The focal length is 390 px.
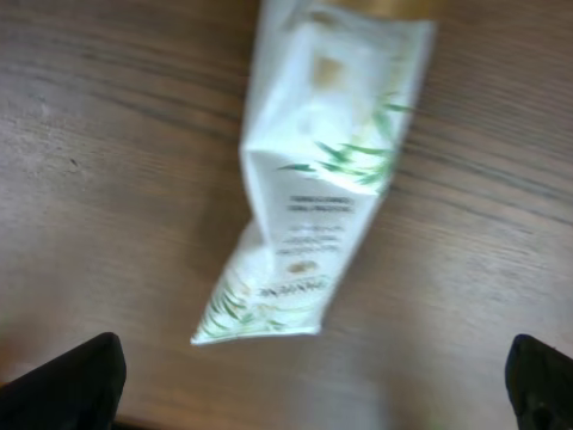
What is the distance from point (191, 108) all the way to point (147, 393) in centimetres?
26.4

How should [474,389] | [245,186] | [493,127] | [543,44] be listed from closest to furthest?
[543,44], [493,127], [245,186], [474,389]

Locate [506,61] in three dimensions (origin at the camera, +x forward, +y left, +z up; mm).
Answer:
(139, -82, 57)

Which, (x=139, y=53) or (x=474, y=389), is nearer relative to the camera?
(x=139, y=53)

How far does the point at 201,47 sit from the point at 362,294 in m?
0.152

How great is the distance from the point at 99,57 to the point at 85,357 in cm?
13.1

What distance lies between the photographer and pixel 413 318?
0.744 ft

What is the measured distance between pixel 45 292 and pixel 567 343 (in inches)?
13.12

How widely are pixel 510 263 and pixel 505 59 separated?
10.5cm

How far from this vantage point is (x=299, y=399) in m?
0.300

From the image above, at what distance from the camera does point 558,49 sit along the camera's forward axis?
0.438 ft

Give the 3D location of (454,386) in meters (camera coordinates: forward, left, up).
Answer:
(0.260, -0.116, -0.119)

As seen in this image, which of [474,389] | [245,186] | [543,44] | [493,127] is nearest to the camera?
[543,44]

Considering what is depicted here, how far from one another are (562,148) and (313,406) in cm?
25.1

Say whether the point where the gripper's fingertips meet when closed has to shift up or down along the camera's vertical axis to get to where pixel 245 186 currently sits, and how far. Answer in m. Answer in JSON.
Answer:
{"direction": "up", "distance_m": 0.048}

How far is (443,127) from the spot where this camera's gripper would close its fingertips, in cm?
11.2

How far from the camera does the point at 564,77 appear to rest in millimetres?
138

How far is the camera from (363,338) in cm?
24.5

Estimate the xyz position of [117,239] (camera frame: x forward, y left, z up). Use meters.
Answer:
(0.228, 0.096, -0.014)

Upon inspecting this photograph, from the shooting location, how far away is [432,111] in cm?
15.5

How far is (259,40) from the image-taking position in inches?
5.79

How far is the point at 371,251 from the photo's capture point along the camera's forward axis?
7.97 inches

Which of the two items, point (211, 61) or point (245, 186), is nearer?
point (211, 61)

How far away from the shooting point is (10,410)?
0.065 meters

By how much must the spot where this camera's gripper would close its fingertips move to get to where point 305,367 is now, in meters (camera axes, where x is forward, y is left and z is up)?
(0.179, -0.008, -0.073)

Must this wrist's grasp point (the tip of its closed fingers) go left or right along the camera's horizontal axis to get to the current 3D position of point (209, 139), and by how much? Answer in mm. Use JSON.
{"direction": "left", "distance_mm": 41}

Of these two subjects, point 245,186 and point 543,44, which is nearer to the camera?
point 543,44
